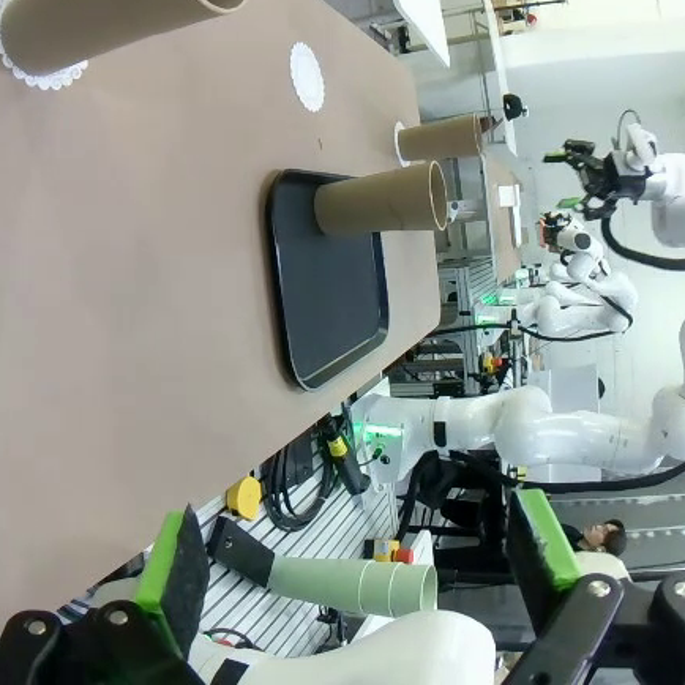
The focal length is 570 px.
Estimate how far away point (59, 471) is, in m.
0.342
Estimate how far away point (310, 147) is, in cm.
72.9
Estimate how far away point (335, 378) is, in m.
0.739
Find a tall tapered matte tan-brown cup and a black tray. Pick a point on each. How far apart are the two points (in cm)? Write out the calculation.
Tall tapered matte tan-brown cup: pixel (400, 199), depth ≈ 67.2 cm
Black tray: pixel (329, 281), depth ≈ 75.6 cm
Offset across the image ≈ 12.9 cm
Depth offset = 75.6 - 67.2 = 8.4 cm
Total distance = √(offset across the image² + depth offset²) = √(12.9² + 8.4²) = 15.4 cm
